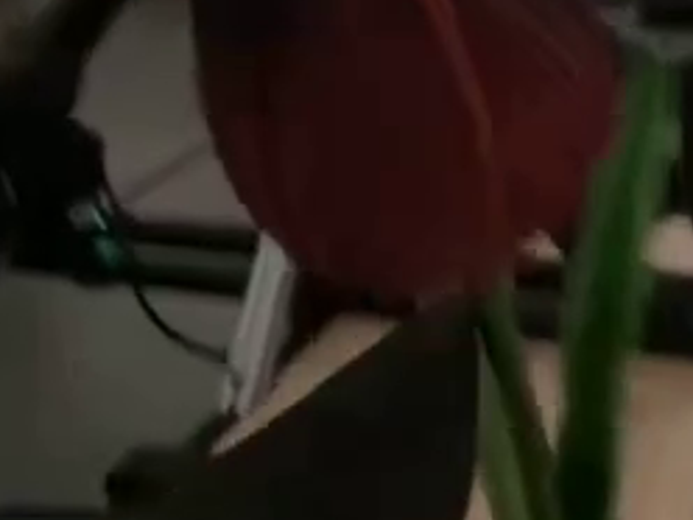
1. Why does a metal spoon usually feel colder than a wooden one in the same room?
Metal conducts heat away from your hand faster than wood does.
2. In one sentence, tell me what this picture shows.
A blurry, dim close-up shows a dark red, petal-like shape beside long green stems or leaves, with dark equipment and a cable behind.
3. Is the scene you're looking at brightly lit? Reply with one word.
No
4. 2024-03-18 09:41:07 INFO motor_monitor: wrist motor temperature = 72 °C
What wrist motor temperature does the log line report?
The log line reports a wrist motor temperature of 72 °C.
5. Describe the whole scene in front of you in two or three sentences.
A large, dark red shape that looks like a flower fills the upper middle of the view, with green stems or leaves on the right. Behind it are dark bars, a thin black cable and a pale grey strip-like object. The image is dim and blurry, and a dark angular shape covers part of the lower middle.
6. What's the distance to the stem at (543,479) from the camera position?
Around 5.3in.
